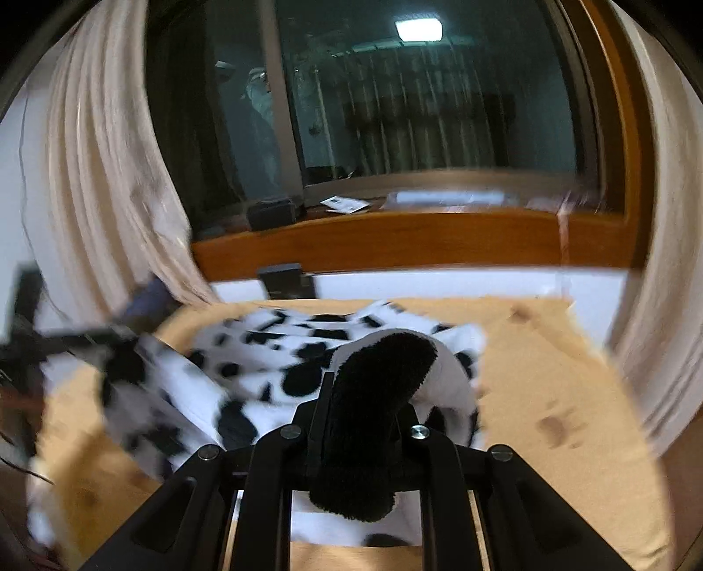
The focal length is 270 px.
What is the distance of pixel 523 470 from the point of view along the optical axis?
0.054 meters

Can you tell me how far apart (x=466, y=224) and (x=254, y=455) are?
1.522ft

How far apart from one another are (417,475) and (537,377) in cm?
30.3

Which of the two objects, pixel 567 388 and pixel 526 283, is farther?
pixel 526 283

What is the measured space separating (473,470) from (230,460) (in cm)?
7.4

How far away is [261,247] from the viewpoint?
553mm

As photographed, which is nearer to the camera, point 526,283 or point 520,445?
point 520,445

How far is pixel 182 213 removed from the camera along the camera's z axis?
0.585 m

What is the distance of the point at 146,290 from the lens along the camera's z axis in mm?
591

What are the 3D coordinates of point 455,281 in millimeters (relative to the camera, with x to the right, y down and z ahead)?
(193, -51, 490)

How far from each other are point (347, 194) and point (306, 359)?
0.380 metres

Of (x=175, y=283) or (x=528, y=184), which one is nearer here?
(x=528, y=184)

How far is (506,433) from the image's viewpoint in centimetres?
22.4

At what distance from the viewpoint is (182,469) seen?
55mm

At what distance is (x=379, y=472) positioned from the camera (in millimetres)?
63

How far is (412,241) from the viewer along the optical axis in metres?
0.470

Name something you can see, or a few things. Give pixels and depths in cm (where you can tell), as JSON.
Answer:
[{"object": "bed", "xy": [549, 387], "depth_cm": 25.7}, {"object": "window", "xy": [417, 109]}, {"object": "small black box", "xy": [269, 214], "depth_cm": 48.8}]

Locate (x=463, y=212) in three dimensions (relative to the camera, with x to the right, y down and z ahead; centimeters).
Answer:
(18.6, -16.6, 41.6)
